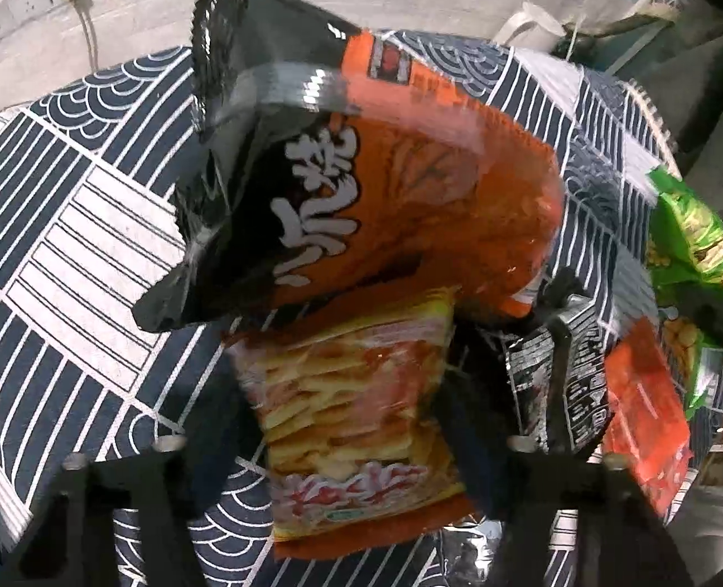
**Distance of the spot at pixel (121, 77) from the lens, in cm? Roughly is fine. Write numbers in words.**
eleven centimetres

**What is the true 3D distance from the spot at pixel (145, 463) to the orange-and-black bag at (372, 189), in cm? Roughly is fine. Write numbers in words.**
eight centimetres

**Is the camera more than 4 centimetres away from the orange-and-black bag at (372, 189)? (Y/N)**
Y

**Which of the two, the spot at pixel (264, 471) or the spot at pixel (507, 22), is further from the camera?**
the spot at pixel (507, 22)

